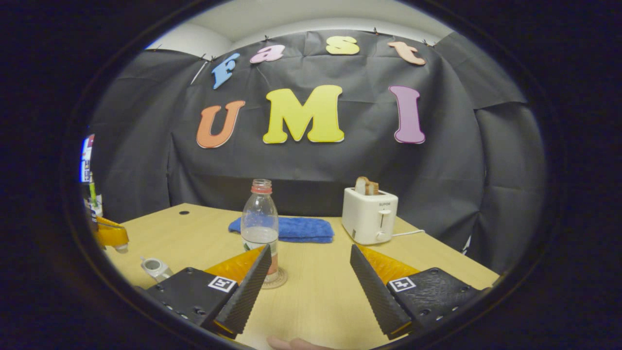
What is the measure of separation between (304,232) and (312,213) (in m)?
0.225

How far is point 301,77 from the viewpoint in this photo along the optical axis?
0.624 metres

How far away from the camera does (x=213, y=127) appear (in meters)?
0.722

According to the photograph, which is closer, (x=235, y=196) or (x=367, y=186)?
(x=367, y=186)

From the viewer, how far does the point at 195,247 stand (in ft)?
1.035

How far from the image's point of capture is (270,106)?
0.660 meters

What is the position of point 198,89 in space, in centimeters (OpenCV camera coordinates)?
(-88.3, -77.8, 74.8)

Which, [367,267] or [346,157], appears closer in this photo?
[367,267]

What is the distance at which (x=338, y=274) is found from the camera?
0.900 feet

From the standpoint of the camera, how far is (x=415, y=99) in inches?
19.01

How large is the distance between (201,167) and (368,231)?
893 millimetres

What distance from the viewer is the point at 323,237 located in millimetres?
444

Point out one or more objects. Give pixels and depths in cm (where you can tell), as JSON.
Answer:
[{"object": "water bottle", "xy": [261, 221]}, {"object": "coaster", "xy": [277, 279], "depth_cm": 24.3}, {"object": "blue towel", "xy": [291, 229], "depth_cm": 47.0}, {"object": "teapot", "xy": [154, 266]}, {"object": "white toaster", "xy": [369, 216], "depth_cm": 39.7}, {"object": "wooden table", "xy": [311, 291], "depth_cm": 21.8}]

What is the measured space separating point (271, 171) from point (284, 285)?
20.84 inches

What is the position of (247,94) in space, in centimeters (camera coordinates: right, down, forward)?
(-36.8, -53.7, 69.9)

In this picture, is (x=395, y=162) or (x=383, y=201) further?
(x=395, y=162)

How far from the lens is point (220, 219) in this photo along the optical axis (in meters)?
0.567

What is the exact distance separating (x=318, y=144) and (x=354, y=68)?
1.659 feet
